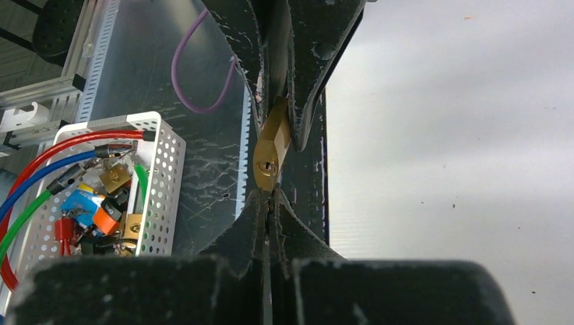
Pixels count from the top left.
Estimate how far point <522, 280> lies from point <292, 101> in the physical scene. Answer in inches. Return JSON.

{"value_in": 13.8}

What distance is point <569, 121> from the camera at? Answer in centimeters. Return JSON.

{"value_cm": 39.4}

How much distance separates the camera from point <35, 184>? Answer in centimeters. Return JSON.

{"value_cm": 50.5}

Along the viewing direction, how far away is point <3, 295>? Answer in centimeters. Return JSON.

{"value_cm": 45.9}

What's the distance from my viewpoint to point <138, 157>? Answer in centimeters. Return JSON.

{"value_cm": 51.2}

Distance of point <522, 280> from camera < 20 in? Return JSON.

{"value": true}

